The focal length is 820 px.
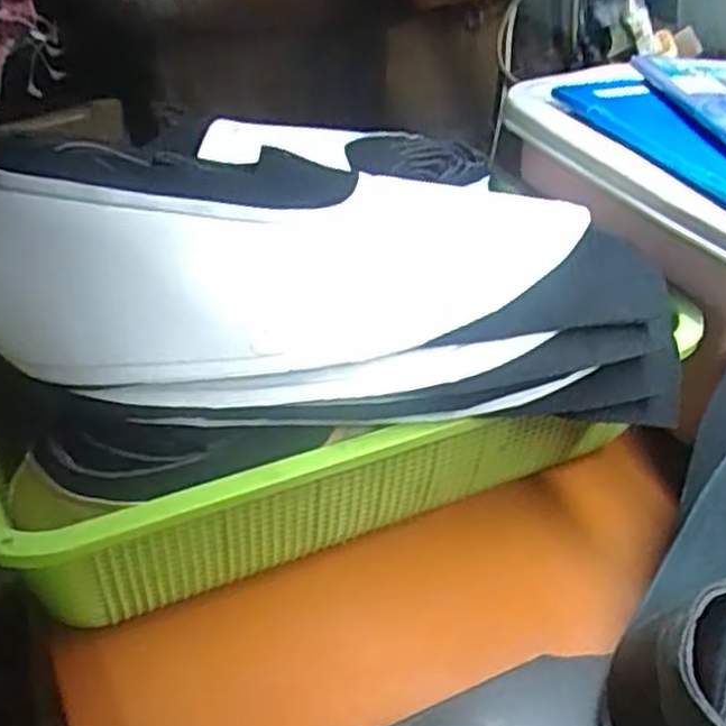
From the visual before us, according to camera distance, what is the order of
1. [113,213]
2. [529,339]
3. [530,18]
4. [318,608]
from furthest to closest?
1. [530,18]
2. [318,608]
3. [529,339]
4. [113,213]

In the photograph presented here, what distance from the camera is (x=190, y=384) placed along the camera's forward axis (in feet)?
1.143

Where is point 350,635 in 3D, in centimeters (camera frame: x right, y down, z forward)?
(-0.6, 13.7, 40.7)

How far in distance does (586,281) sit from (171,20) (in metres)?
0.870

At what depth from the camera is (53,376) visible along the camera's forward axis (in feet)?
1.158

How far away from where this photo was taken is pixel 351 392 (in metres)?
0.366

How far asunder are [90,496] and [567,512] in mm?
268

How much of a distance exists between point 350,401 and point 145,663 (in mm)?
168

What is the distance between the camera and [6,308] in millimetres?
350

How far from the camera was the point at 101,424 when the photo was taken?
370 mm

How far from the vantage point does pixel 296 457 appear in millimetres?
369

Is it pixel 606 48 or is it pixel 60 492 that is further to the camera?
pixel 606 48

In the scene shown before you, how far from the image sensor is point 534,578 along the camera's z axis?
43.9 centimetres

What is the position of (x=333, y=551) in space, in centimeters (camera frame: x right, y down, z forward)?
(-1.6, 10.4, 45.0)

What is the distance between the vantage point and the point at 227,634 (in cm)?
40.9

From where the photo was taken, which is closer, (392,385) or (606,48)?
(392,385)

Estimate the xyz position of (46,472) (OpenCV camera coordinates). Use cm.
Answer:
(-14.4, 5.0, 37.2)

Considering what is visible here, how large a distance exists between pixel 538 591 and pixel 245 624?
155mm

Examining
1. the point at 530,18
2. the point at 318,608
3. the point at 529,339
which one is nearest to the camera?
the point at 529,339

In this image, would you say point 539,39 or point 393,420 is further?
point 539,39

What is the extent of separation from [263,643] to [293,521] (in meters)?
0.066

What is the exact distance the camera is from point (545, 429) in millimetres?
443

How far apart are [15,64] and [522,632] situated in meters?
1.002
